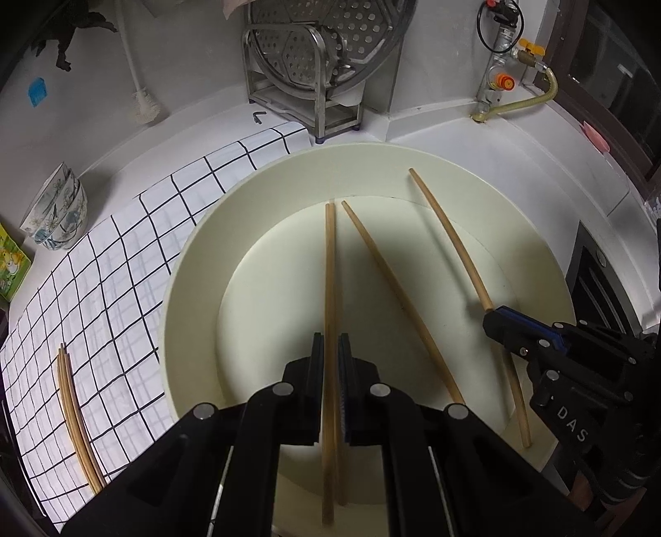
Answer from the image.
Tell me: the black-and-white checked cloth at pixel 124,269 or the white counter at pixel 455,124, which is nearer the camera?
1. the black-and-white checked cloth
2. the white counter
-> 1
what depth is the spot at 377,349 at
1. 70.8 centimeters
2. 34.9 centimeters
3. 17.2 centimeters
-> 3
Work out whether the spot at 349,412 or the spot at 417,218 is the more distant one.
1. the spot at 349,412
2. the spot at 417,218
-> 2
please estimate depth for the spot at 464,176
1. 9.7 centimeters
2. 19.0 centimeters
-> 2
